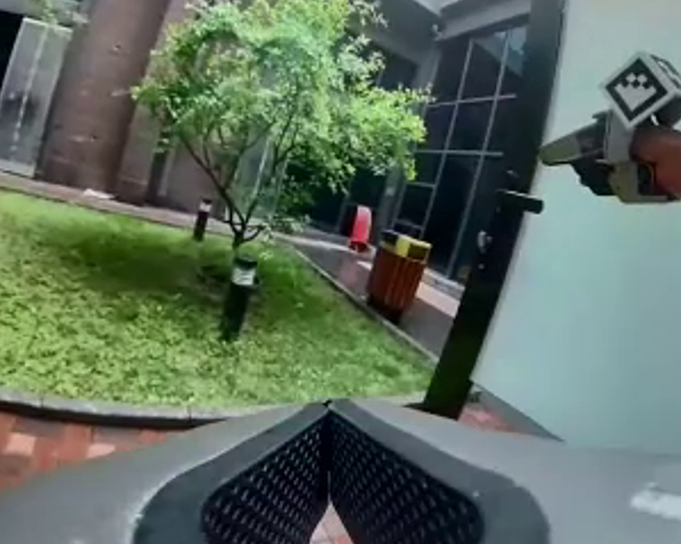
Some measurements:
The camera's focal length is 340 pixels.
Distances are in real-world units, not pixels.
The segment joining the spot at pixel (244, 85) and the spot at pixel (479, 139) has a length of 4.7 m.
From the lens, the spot at pixel (427, 64) is about 6.5 m away.
From the spot at pixel (176, 256) to the spot at pixel (381, 312) it is 2.2 m.
For the spot at pixel (244, 85) versus the spot at pixel (176, 256), the deeper object is the spot at pixel (176, 256).
The estimated distance from the spot at pixel (135, 137) to the spot at pixel (233, 108) is 3.9 m.
In this image, the depth of the spot at pixel (479, 139) is roughly 5.5 m.
The spot at pixel (135, 137) appears at a camera distance of 4.8 m.
The distance between the lens and the spot at pixel (381, 312) is 3.5 m.
